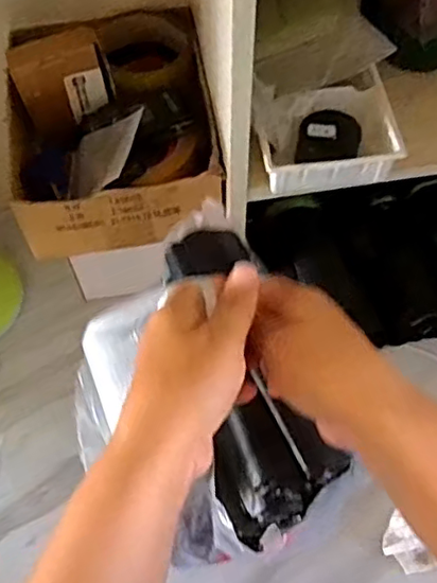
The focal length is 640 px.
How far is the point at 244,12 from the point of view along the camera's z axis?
402 millimetres

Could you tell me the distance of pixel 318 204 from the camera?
0.712m

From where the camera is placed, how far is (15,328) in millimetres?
752

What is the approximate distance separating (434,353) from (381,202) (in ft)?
0.600

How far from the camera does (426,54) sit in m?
0.607

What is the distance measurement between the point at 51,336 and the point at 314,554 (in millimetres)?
380

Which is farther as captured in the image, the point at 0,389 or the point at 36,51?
the point at 0,389

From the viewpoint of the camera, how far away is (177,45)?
632 millimetres

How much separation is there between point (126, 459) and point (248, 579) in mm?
393

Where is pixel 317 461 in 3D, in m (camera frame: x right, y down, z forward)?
(0.062, 0.107, 0.403)

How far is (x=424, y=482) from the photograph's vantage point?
312mm

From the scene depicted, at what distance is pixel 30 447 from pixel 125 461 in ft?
1.484

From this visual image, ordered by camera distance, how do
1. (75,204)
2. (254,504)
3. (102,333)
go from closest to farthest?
(254,504) < (102,333) < (75,204)

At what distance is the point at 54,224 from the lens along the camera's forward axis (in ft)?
1.833

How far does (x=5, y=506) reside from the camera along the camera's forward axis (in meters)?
0.666

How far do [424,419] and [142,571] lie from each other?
0.499 ft

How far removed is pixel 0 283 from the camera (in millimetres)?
763

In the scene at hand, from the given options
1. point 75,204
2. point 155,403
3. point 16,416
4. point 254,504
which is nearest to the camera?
point 155,403

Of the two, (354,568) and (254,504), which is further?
(354,568)

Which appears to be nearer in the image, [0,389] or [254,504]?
[254,504]

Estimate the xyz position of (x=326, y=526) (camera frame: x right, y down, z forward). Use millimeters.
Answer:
(109, 239, 650)

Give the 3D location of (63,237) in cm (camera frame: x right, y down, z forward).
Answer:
(-14.2, -4.9, 57.5)

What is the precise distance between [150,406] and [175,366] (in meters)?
0.023
